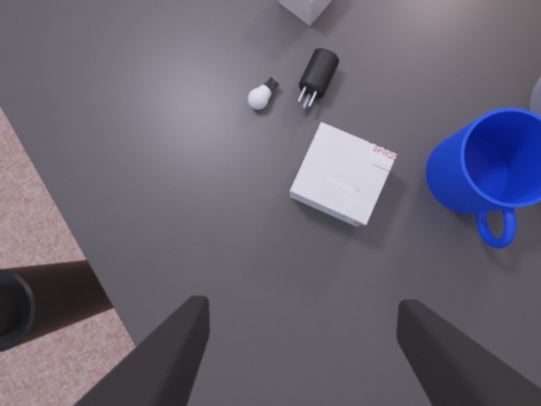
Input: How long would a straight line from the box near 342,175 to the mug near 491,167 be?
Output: About 176 mm
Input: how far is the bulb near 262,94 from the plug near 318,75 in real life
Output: About 64 mm
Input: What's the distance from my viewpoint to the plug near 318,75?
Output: About 390 mm
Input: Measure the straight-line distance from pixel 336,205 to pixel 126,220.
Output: About 241 mm
